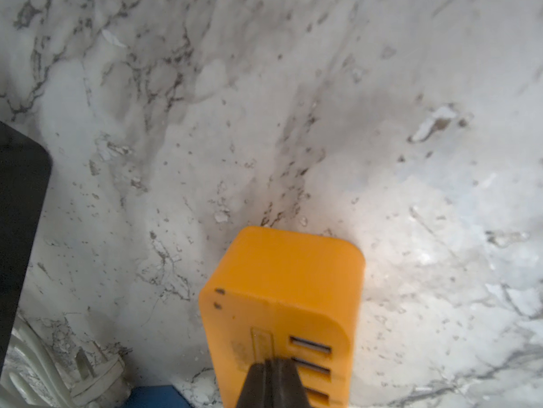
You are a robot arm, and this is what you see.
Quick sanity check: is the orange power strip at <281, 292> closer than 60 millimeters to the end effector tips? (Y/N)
Y

